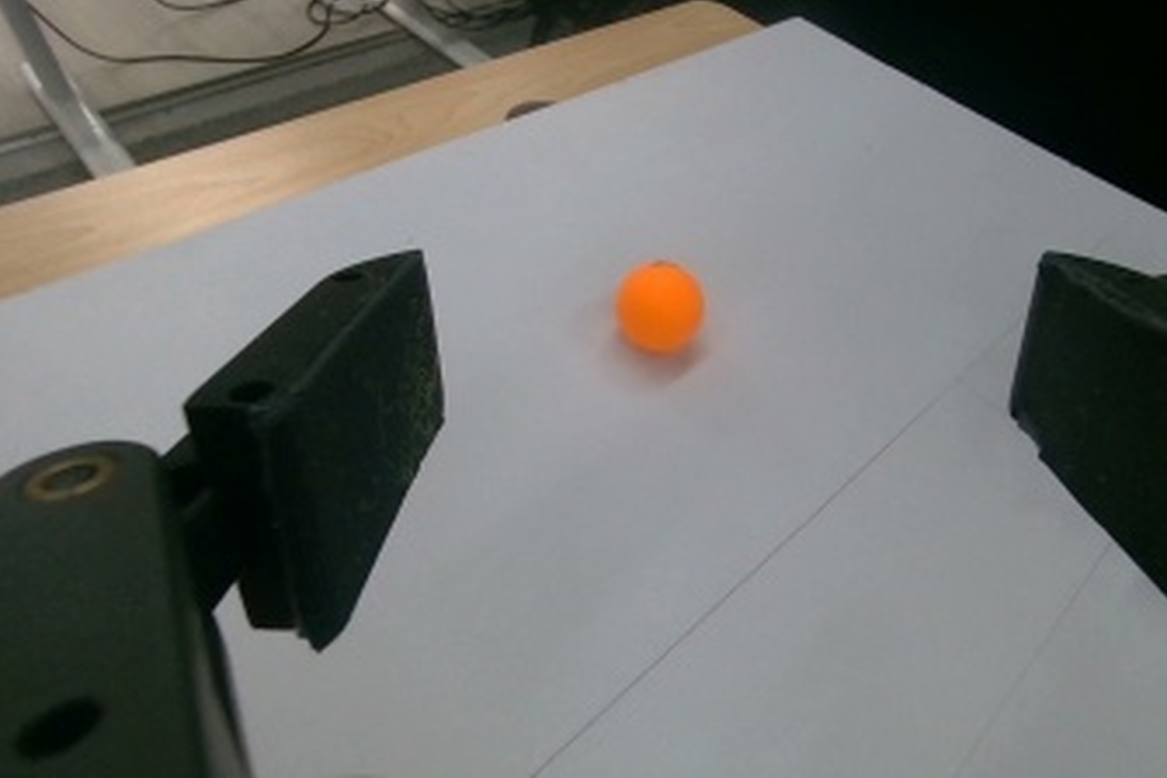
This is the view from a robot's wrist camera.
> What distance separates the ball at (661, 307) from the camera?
32.5cm or so.
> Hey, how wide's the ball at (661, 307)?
About 3.8cm, judging by the image.
